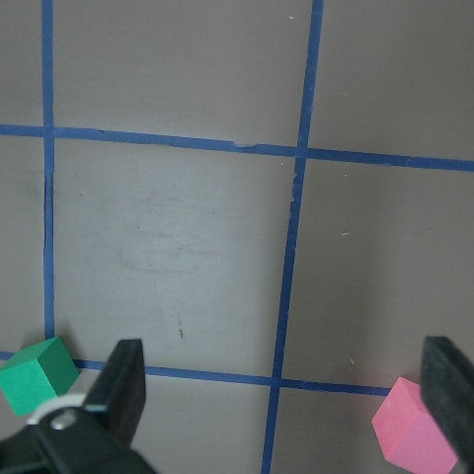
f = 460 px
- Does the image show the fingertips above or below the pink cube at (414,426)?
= above
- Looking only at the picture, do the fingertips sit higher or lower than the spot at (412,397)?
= higher
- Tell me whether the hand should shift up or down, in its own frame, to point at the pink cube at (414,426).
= down
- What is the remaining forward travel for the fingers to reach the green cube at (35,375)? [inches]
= 9.3
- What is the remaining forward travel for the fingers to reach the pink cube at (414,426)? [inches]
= 8.6
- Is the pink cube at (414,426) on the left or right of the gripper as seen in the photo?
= right
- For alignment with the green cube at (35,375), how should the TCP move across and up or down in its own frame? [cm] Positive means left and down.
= [+21.3, +14.2]
